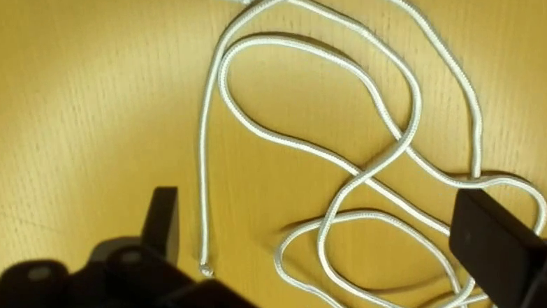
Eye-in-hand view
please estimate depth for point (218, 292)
4 inches
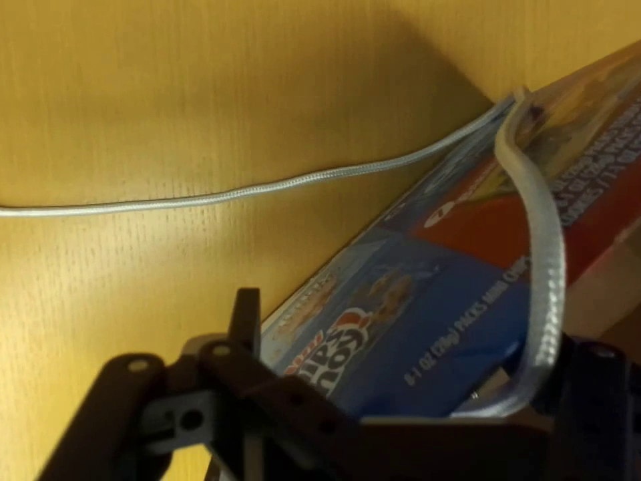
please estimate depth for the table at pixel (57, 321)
13 inches
